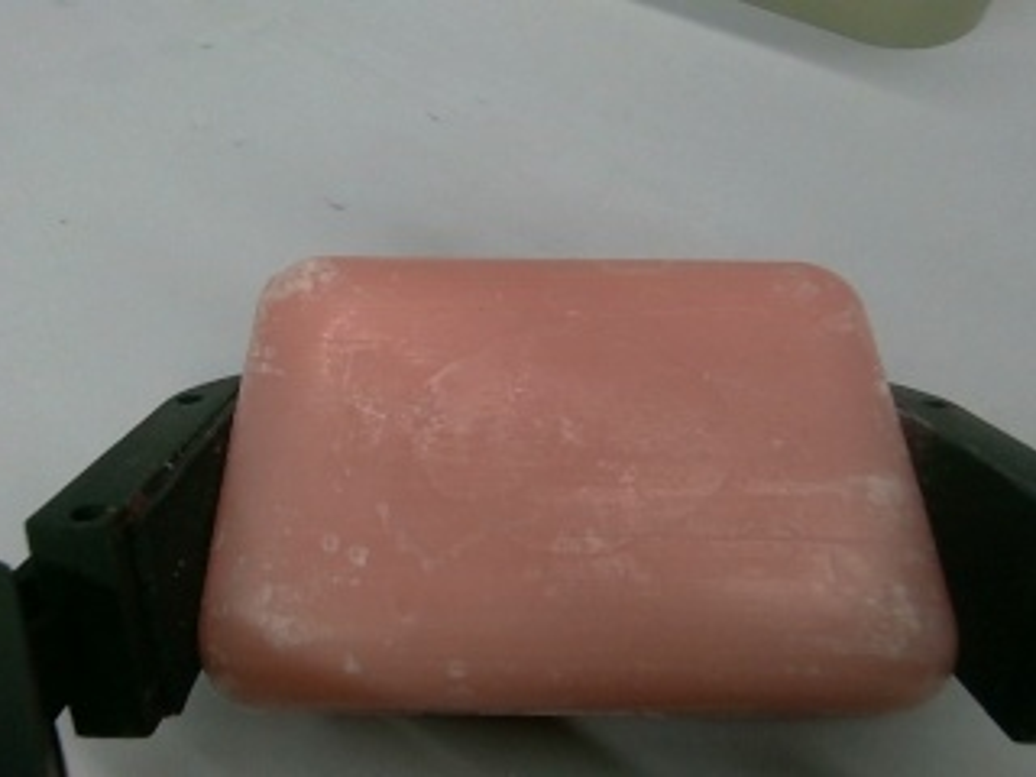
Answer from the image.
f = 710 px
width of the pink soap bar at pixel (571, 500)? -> about 2 in
